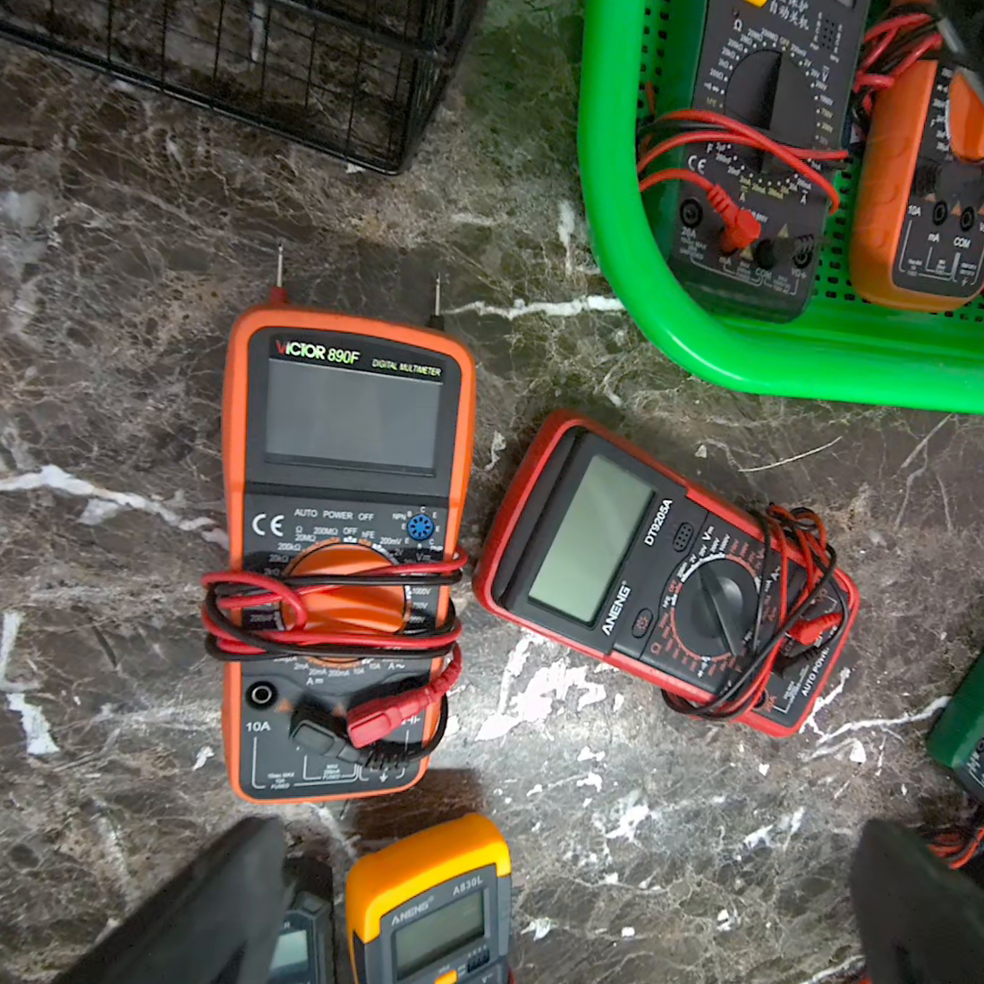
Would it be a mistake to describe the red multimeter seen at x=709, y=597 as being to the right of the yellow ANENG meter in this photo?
no

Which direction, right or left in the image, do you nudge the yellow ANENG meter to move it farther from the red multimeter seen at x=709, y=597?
left

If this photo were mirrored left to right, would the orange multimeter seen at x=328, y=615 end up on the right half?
yes

